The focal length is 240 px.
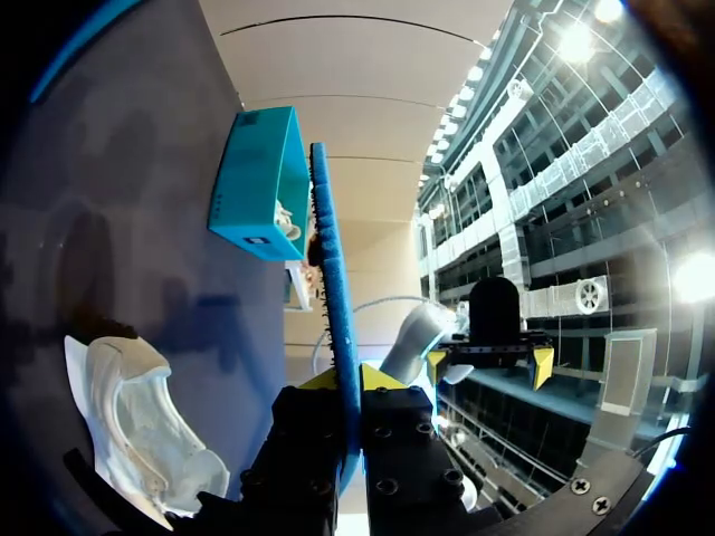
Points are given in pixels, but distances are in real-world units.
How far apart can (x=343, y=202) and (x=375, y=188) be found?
427 millimetres

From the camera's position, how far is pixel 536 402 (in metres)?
3.357

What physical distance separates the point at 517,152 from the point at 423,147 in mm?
4392

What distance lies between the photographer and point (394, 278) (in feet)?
8.505

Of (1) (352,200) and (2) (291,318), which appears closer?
(2) (291,318)

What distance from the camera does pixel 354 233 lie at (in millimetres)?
2761

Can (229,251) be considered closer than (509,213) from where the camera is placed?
Yes

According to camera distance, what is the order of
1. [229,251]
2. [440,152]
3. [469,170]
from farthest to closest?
[440,152] → [469,170] → [229,251]

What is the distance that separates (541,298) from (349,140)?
465.7cm

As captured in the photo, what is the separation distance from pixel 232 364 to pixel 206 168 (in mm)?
437

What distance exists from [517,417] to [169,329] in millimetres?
6742

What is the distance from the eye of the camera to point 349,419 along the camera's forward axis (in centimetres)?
7.5

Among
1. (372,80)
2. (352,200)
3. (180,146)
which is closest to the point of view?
(180,146)

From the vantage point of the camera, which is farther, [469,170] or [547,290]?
[469,170]

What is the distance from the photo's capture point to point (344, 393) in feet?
0.250

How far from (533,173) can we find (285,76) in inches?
221.70

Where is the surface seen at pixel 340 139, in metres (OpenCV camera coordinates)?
(-0.145, -1.297, 2.012)

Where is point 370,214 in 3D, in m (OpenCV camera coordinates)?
(0.187, -0.729, 2.868)

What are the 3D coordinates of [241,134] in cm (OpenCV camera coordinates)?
(-24.7, -30.3, 40.7)

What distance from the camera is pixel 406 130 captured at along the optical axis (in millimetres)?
1852

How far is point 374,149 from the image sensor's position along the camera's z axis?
7.027 ft

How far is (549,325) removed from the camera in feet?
12.964

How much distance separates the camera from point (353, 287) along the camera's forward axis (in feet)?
8.205
